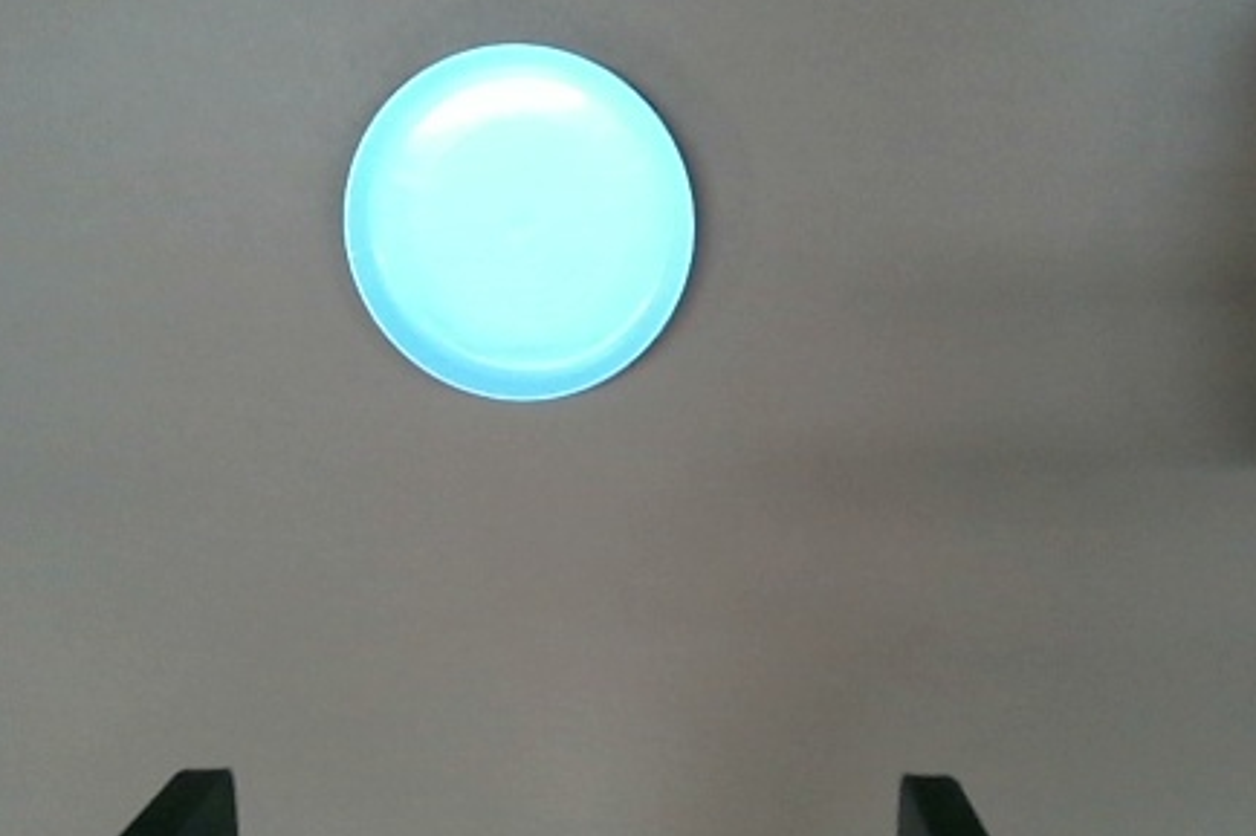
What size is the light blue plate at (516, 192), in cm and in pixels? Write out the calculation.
Actual size ≈ 18.7 cm
Edges: (519, 44), (519, 400)
Size in the image = 400 - 44 = 356 px
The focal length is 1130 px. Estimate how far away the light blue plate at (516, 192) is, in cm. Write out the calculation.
Depth = focal length · actual size / size in the image = 1130 · 18.7 / 356 = 59.4 cm
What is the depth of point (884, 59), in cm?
57.4
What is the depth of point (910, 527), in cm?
63.3
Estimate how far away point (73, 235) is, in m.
0.621
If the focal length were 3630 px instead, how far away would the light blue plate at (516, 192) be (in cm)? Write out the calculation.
Depth = focal length · actual size / size in the image = 3630 · 18.7 / 356 = 190.7 cm
